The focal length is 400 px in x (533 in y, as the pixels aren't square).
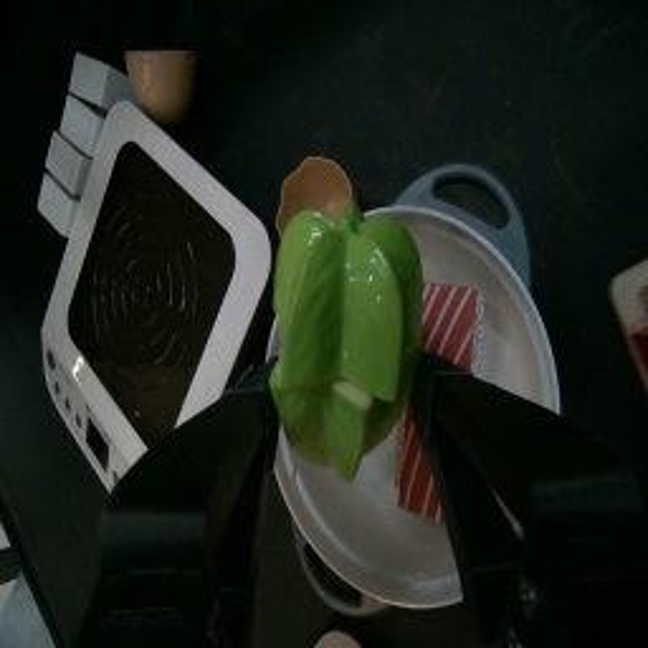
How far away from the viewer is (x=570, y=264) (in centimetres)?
16.7

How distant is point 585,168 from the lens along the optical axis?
166 mm

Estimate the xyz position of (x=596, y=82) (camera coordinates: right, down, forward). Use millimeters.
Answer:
(113, -75, 165)

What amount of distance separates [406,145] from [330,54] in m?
0.06

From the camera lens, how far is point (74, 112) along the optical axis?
26.2 cm

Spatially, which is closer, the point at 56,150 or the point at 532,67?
the point at 532,67

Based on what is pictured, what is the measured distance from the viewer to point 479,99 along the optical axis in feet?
0.60

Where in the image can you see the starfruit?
(340, 335)

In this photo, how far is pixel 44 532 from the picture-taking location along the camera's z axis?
326 millimetres

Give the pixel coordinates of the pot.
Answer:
[497,370]

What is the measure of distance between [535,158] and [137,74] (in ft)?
0.72

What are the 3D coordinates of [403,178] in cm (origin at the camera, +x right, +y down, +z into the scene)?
(3.9, -5.4, 19.8)

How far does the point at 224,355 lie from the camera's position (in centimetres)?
21.4

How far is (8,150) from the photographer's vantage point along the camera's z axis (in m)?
0.35

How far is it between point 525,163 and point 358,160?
0.260ft

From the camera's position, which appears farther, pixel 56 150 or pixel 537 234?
pixel 56 150

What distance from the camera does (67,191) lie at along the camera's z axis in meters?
0.27

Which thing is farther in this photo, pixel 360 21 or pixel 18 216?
pixel 18 216

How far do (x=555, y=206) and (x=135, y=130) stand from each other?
239 millimetres
